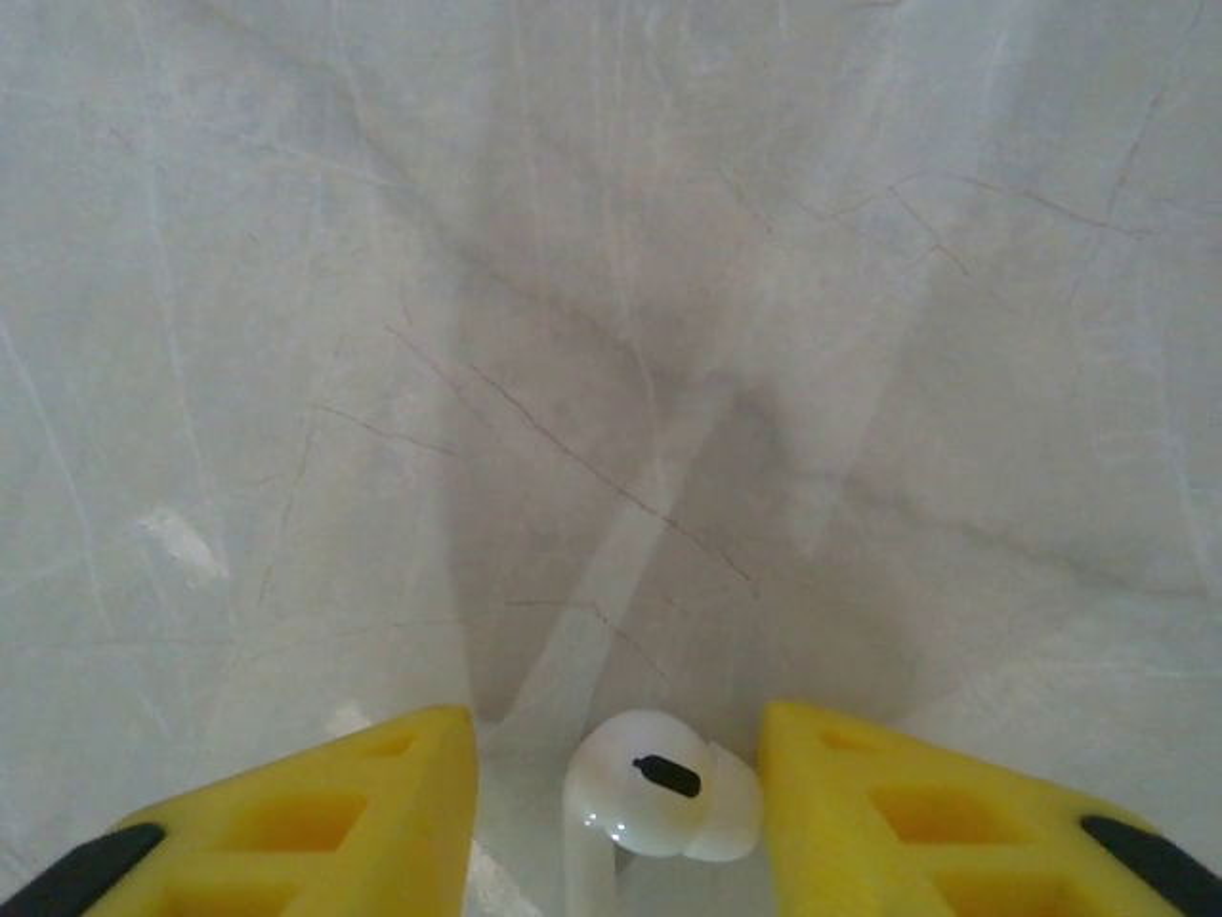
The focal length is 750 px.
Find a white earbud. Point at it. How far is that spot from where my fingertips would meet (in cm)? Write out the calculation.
Where the fingertips would meet: at (614, 744), depth ≈ 9.3 cm
White earbud: at (659, 791), depth ≈ 8.6 cm
Forward = object depth − fingertip depth = 8.6 − 9.3 = -0.7 cm
Right of the fingertips ≈ 0.5 cm
Down from the fingertips ≈ 0.3 cm
Straight-line distance = √(forward² + right² + down²) = √((-0.7)² + 0.5² + 0.3²) = 0.9 cm
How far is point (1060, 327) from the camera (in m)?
0.085
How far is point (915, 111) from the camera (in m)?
0.084
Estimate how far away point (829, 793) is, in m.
0.068
